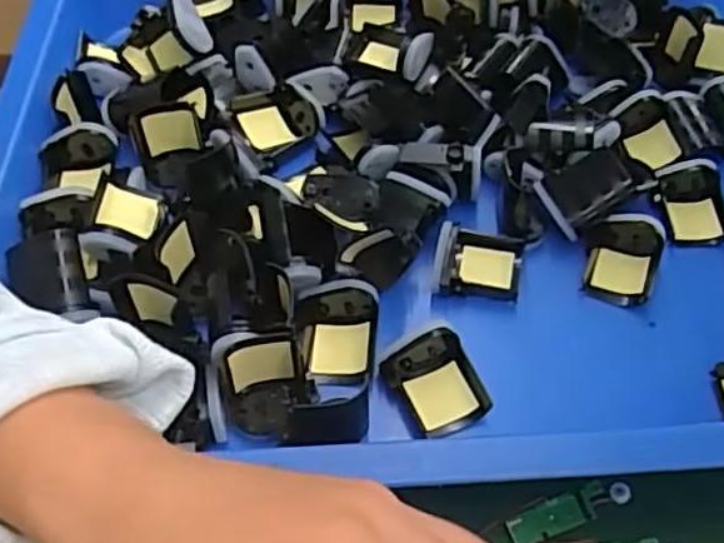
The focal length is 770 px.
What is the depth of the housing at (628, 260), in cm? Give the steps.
Endpoints: (625, 214), (625, 307)
Real size ≈ 4.5 cm
Size in the image = 307 − 214 = 93 px
Depth = focal length × real size / size in the image = 770 × 4.5 / 93 = 37.3 cm
